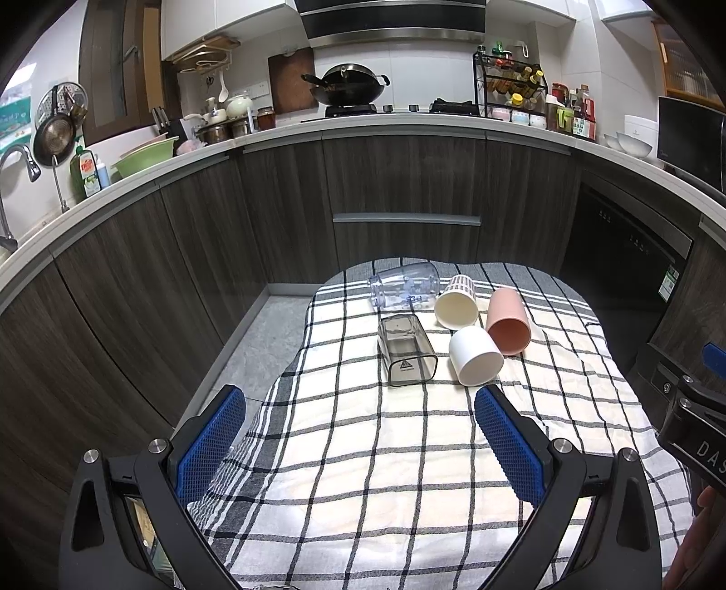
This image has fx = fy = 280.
Query: The floor at (x=254, y=344) and the smoky square cup at (x=405, y=349): which one is nearer to the camera?
Result: the smoky square cup
Query: which one closer to camera, the white cup at (x=476, y=356) or the spot at (x=263, y=237)?
Result: the white cup at (x=476, y=356)
Query: So which is further, the spot at (x=515, y=402) or the patterned cream cup at (x=457, y=301)?
Result: the patterned cream cup at (x=457, y=301)
Query: what is distance of the checked cloth at (x=408, y=454) to the camera
Measure in centimetres.
Result: 29.1 cm
Query: In terms of depth, which comes first from the camera: the spot at (x=460, y=220) or the pink cup at (x=507, y=321)?
Result: the pink cup at (x=507, y=321)
Query: Verify: the spot at (x=584, y=430) has smaller depth from the camera than the spot at (x=374, y=200). Yes or no?
Result: yes
Query: What's the extra depth of the spot at (x=285, y=286) beyond the spot at (x=500, y=428)? Measure in centimetres.
Result: 126.6 cm
